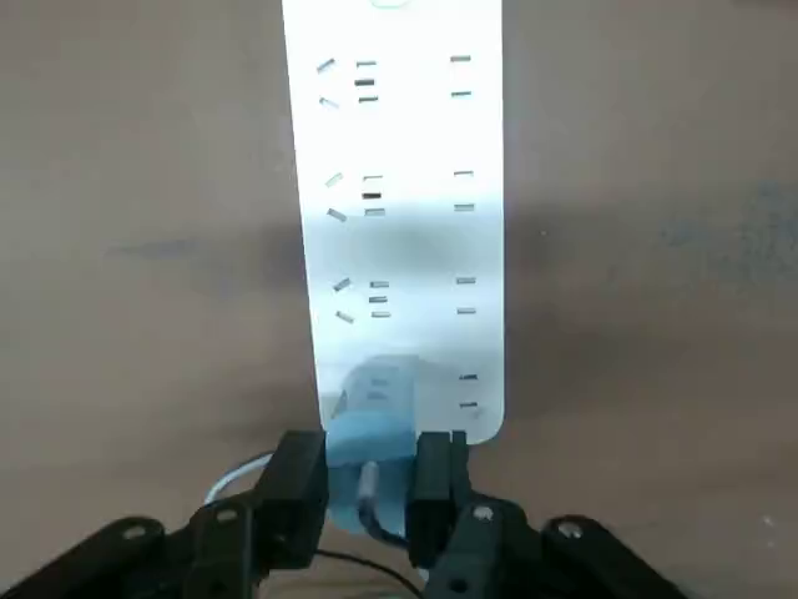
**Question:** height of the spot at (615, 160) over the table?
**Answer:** 0 mm

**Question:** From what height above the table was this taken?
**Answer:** 214 mm

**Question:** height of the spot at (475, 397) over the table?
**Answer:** 16 mm

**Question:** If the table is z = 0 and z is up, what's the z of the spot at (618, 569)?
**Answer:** 141 mm

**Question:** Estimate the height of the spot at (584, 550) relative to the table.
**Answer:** 137 mm

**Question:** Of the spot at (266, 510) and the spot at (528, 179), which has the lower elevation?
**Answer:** the spot at (528, 179)

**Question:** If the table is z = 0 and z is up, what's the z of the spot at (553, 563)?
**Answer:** 134 mm

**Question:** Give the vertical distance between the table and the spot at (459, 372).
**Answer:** 15 mm

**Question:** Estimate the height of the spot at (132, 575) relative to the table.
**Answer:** 140 mm

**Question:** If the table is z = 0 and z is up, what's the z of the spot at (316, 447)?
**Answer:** 98 mm

